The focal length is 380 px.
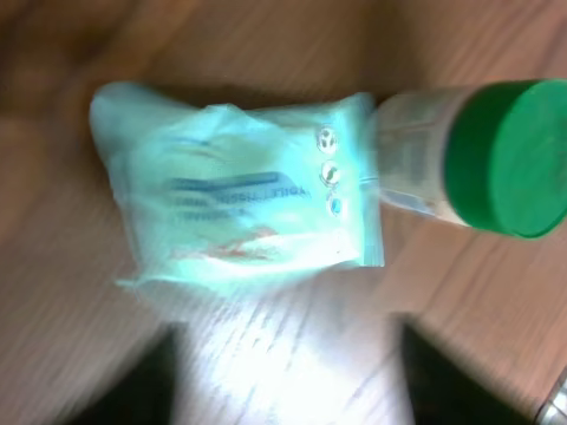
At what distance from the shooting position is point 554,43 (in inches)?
11.14

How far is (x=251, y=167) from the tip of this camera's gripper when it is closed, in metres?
0.087

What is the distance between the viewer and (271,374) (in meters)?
0.225

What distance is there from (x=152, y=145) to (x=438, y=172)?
0.119 meters

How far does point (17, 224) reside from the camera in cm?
15.5

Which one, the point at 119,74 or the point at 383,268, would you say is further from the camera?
the point at 383,268

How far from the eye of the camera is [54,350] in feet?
0.560

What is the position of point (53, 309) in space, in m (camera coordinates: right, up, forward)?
(-0.101, -0.043, 0.167)

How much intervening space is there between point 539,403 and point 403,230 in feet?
0.877

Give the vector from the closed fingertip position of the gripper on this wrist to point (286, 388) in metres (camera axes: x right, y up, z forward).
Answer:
(0.003, -0.072, 0.136)

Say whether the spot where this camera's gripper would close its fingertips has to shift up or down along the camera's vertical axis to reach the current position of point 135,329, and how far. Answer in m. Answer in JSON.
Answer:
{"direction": "down", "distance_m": 0.023}

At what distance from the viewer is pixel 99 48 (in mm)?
157

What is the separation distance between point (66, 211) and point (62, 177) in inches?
0.58

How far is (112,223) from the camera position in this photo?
0.564 feet

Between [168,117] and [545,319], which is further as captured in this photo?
[545,319]

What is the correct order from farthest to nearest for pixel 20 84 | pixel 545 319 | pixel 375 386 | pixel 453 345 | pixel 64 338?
pixel 545 319
pixel 453 345
pixel 375 386
pixel 64 338
pixel 20 84

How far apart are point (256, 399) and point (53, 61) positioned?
0.200 meters

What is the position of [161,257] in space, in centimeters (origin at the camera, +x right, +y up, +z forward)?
(-5.2, -1.9, 16.1)

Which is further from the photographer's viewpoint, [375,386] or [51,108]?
[375,386]

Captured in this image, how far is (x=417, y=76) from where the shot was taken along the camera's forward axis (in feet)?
0.759

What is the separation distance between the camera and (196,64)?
0.175m

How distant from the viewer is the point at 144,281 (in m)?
0.183

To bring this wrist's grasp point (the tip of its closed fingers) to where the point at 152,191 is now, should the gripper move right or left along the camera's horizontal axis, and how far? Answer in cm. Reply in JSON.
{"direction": "left", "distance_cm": 5.1}

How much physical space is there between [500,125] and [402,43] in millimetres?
102

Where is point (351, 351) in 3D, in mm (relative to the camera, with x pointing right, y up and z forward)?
(44, -90, 249)

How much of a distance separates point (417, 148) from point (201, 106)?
3.99 inches

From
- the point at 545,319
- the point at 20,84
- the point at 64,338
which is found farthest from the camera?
the point at 545,319
